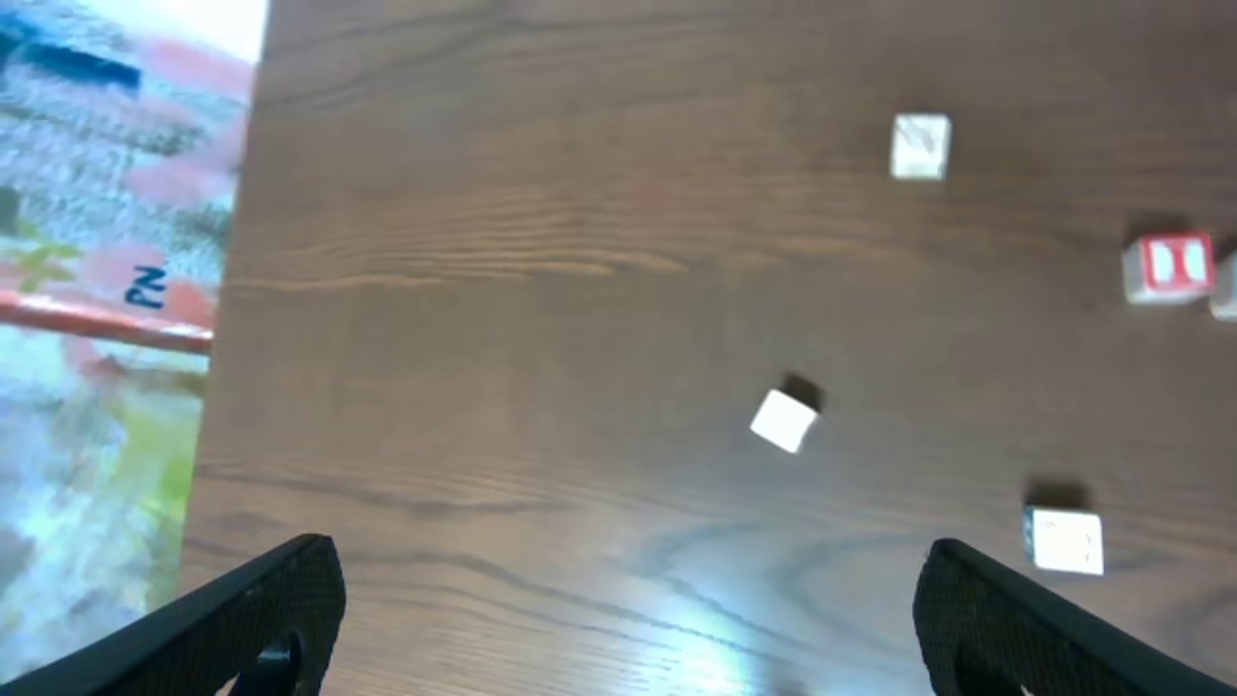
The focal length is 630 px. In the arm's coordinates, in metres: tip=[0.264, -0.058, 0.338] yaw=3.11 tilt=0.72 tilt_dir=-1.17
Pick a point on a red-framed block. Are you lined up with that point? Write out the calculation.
Red-framed block: pixel (1174, 265)
Where the gripper would land if lowered straight down: (797, 490)
Offset right in the picture ≈ 0.207 m
Offset up in the picture ≈ 0.126 m
Picture right, in the arm's axes = (cos(yaw), sin(yaw)) = (cos(3.11), sin(3.11)) = (-1.000, 0.032)
Picture up, in the arm's axes = (-sin(yaw), cos(yaw)) = (-0.032, -1.000)
Move = offset right × picture right + offset up × picture up = 0.207 × (-1.000, 0.032) + 0.126 × (-0.032, -1.000) = (-0.211, -0.119) m
Target = tip + move = (0.264, -0.058) + (-0.211, -0.119) = (0.053, -0.177) m
Distance to move = √((-0.211)² + (-0.119)²) = 0.242 m
Lined up (within 0.02 m)? 0.242 ≥ 0.02, so no
